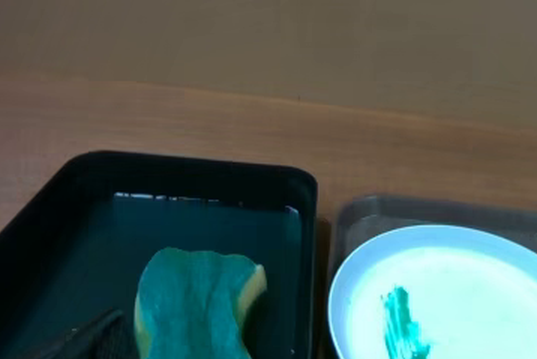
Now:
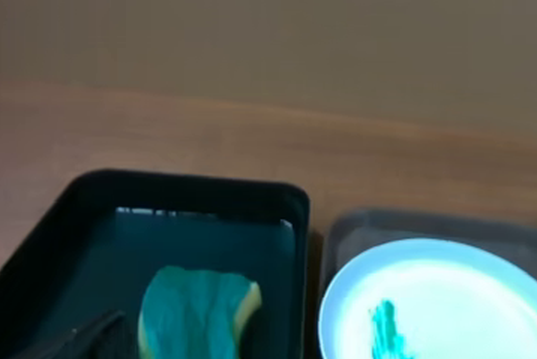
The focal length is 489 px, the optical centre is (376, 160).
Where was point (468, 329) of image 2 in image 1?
[487, 317]
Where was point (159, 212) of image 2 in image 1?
[160, 197]
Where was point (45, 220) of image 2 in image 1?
[38, 198]
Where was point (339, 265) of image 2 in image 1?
[348, 250]
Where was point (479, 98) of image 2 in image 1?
[490, 89]
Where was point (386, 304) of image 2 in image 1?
[399, 290]
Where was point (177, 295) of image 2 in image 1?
[177, 275]
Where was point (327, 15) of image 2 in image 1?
[334, 2]
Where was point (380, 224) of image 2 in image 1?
[390, 212]
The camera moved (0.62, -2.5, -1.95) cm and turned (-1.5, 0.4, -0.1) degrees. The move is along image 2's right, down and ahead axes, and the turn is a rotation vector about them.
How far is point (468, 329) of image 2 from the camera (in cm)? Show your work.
In image 1: (487, 317)
Lens distortion: small
Corrected for the turn = (487, 317) rotated by (1.5, -0.4, 0.1) degrees = (482, 303)
Parallax in y = 303 - 329 = -26 px
Pixels from centre = 303 - 160 = 143 px
Depth = (focal length * move down - pixels from centre * move ahead) / parallax = (489 * (-2.5) - 143 * (-1.95)) / (-26) = (-1222.5 - (-278.85)) / (-26) = -943.65 / (-26) = 36.3 cm
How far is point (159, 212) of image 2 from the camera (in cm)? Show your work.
In image 1: (160, 197)
Lens distortion: small
Corrected for the turn = (160, 197) rotated by (1.5, -0.4, 0.1) degrees = (156, 184)
Parallax in y = 184 - 212 = -28 px
Pixels from centre = 184 - 160 = 24 px
Depth = (focal length * move down - pixels from centre * move ahead) / parallax = (489 * (-2.5) - 24 * (-1.95)) / (-28) = (-1222.5 - (-46.8)) / (-28) = -1175.7 / (-28) = 42.0 cm
